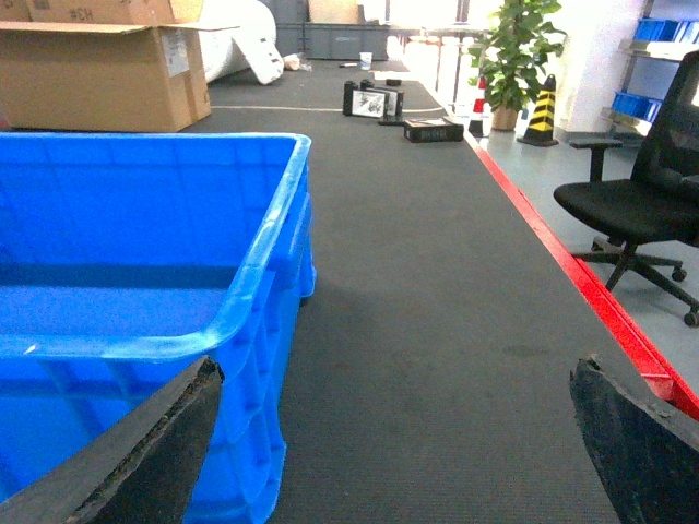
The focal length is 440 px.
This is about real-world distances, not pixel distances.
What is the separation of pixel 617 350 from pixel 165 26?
1.15m

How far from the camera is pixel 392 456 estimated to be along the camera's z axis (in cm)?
33.2

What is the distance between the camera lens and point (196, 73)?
4.063ft

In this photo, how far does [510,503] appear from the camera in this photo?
0.30 metres

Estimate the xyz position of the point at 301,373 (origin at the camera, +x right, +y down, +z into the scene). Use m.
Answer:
(-0.051, 0.096, 0.405)

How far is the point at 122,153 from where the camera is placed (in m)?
0.46

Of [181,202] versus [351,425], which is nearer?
[351,425]

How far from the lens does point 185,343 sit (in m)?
0.19

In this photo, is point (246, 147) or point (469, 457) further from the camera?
point (246, 147)

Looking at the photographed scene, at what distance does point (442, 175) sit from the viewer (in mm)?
909

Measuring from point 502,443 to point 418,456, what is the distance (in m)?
0.07

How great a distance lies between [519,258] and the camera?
0.61 meters

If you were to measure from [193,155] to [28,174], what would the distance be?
0.608ft

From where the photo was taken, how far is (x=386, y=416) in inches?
14.32

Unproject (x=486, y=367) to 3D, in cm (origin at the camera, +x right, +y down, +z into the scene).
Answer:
(12.4, 9.3, 41.7)

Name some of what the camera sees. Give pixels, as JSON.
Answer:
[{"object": "black office chair", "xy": [643, 186]}, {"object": "potted plant", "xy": [512, 55]}]

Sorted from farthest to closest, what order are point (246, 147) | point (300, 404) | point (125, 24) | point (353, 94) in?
point (353, 94), point (125, 24), point (246, 147), point (300, 404)

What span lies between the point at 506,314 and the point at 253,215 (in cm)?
30.5
